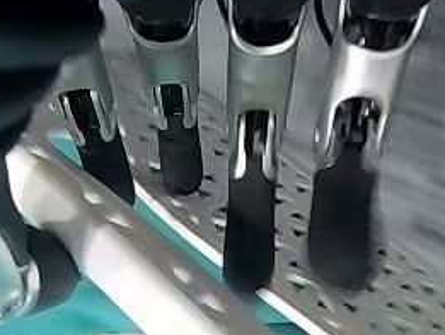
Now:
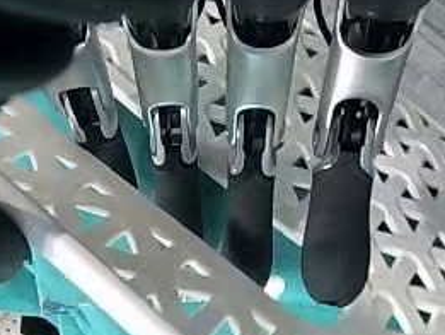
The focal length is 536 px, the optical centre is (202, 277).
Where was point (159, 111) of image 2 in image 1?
moved
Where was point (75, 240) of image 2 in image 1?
moved
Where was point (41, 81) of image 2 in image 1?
on the gripper
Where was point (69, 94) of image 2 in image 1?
on the gripper
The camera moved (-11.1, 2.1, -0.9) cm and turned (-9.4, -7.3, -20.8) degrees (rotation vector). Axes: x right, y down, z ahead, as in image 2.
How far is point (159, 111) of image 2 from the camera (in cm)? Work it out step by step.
Same point in image 1: it moved, so can't triangulate
Depth by eye: about 14.3 cm
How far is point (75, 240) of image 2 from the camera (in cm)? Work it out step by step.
Same point in image 1: it moved, so can't triangulate
Depth by eye: about 9.3 cm
